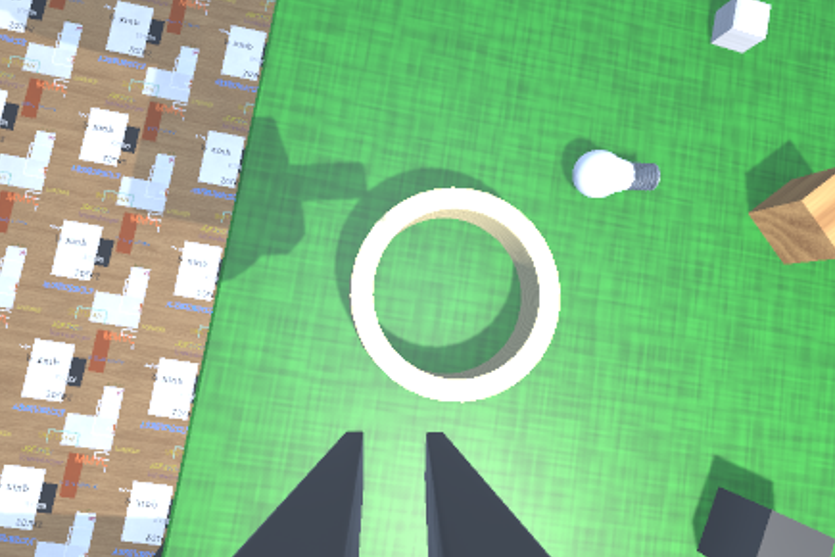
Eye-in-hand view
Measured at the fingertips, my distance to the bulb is 186 mm.
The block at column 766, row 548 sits 211 mm from the gripper's fingertips.
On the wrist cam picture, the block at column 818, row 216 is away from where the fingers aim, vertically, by 24 mm up.
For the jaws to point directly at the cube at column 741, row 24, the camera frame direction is up.
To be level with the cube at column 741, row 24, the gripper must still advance 196 mm.
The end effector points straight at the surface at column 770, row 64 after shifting 206 mm right and 93 mm up.
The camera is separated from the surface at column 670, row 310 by 278 mm.
